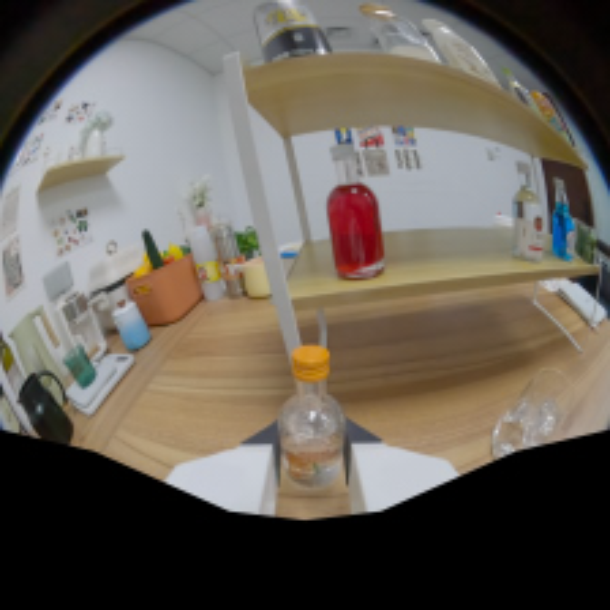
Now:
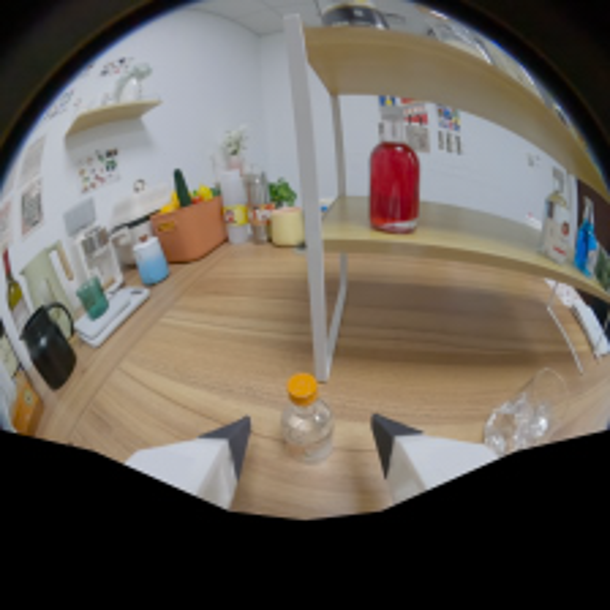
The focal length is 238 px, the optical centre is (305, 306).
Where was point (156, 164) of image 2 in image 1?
[126, 224]
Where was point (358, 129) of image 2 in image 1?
[317, 164]
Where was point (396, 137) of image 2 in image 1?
[350, 178]
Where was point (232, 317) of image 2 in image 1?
[218, 378]
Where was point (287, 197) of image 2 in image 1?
[256, 246]
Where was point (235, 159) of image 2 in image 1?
[202, 212]
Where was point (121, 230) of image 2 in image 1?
[99, 295]
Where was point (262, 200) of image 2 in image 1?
[232, 253]
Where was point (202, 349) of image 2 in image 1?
[194, 414]
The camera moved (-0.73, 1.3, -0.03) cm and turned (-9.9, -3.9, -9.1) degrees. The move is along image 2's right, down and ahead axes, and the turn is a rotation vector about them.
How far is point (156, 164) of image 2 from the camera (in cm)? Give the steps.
Same point in image 1: (126, 224)
Lens distortion: too large to triangulate
Estimated depth: about 70.4 cm
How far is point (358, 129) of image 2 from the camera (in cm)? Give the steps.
Same point in image 1: (317, 164)
Lens distortion: too large to triangulate
Estimated depth: about 143.4 cm
